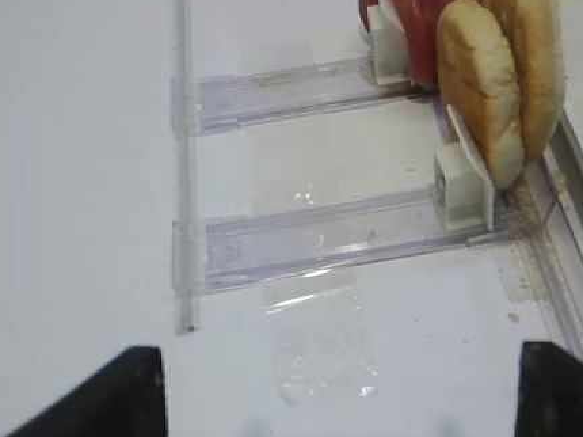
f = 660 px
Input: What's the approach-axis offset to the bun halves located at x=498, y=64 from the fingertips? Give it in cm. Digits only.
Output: 16.9
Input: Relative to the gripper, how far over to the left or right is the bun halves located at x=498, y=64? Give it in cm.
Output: right by 6.5
